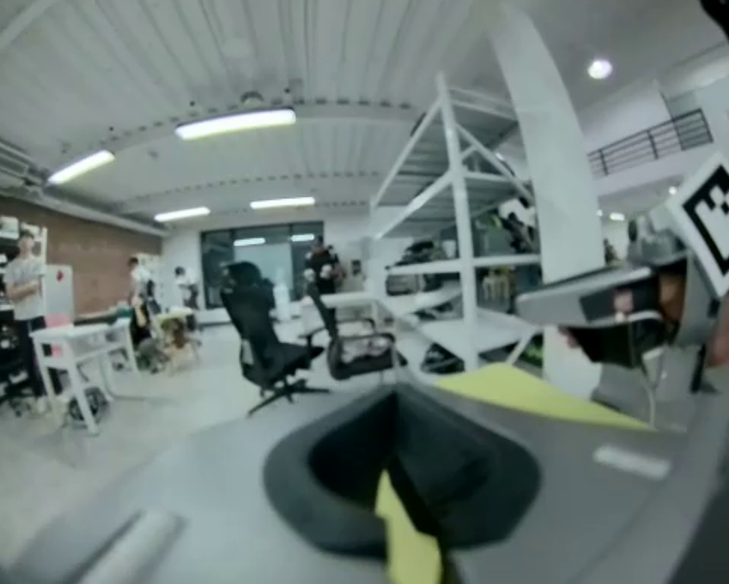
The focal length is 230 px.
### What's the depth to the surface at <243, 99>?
Estimated at 139.1 centimetres.

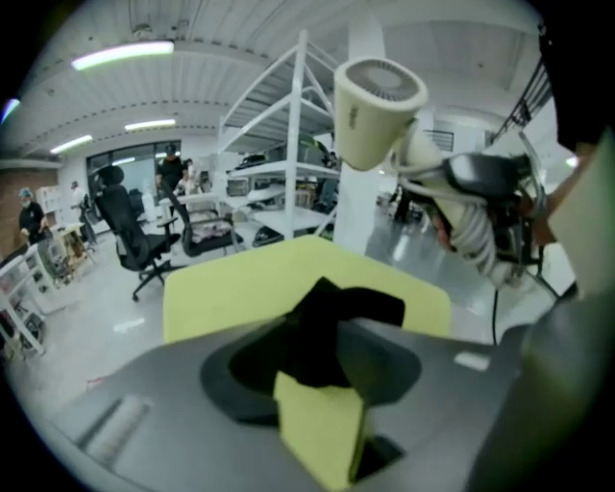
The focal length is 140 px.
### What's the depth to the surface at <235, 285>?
Estimated at 34.7 centimetres.

